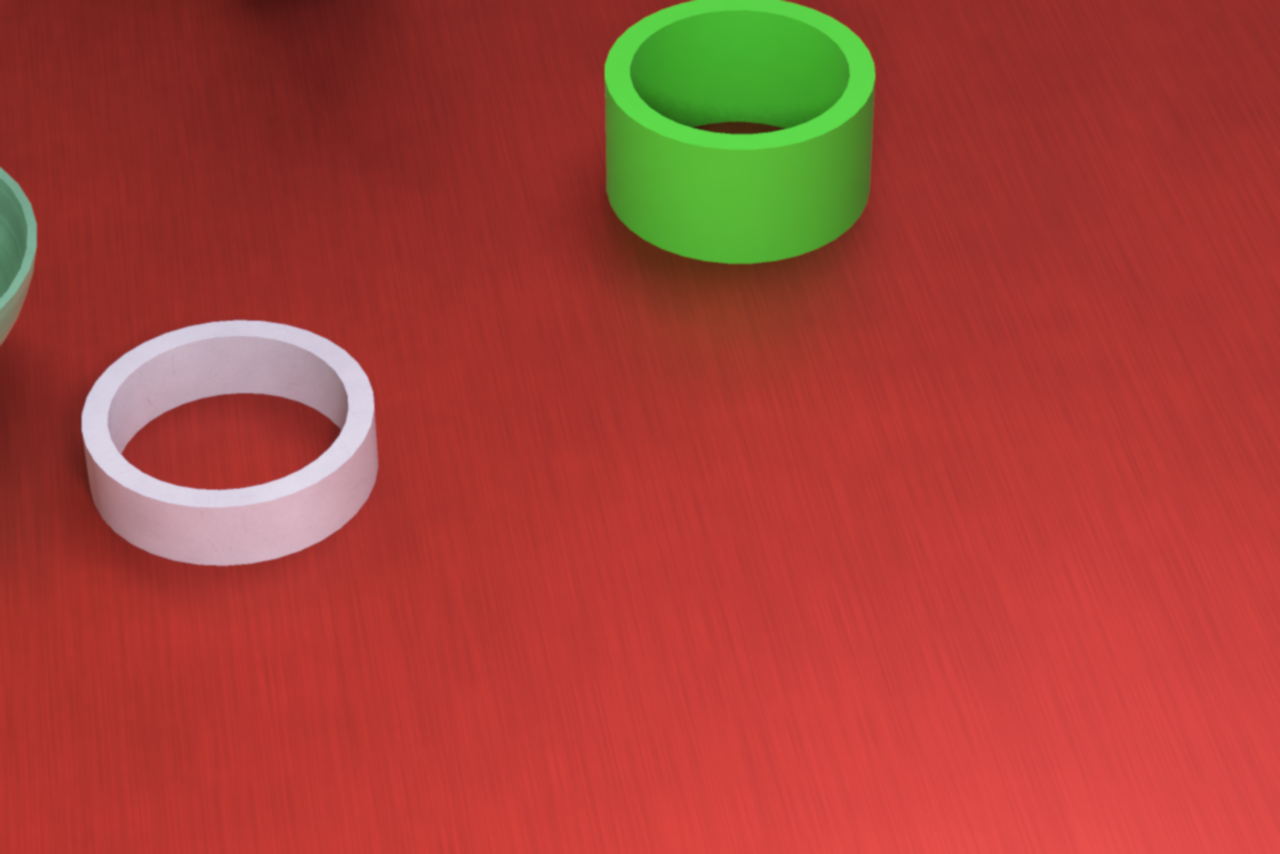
Along the camera's viewing axis, the spot at pixel (x=1026, y=150) is 123.1 centimeters out.
The estimated distance from the spot at pixel (x=1268, y=419) to the spot at pixel (x=519, y=655) is 26.4 centimeters.
The distance from the camera to the spot at pixel (x=829, y=232) is 118.7 centimeters.
In camera coordinates, the spot at pixel (x=843, y=182) has a depth of 117.9 centimeters.
The spot at pixel (x=311, y=336) sits 111.3 centimeters from the camera.
The spot at pixel (x=829, y=232) and the spot at pixel (x=1026, y=150) sit about 9.1 centimeters from each other.
